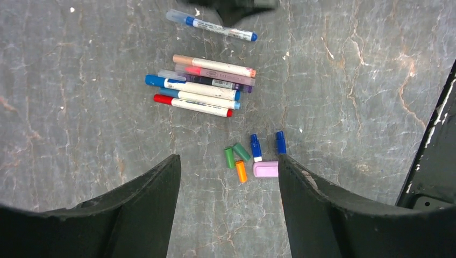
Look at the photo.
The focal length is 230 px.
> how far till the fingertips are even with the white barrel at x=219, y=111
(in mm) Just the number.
156
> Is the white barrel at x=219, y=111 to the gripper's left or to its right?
left
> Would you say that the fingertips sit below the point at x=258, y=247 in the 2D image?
no
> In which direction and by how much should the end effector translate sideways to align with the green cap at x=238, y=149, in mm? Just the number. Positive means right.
+13
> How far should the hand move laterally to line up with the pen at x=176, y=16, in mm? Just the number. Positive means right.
-77
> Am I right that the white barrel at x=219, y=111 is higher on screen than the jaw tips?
yes
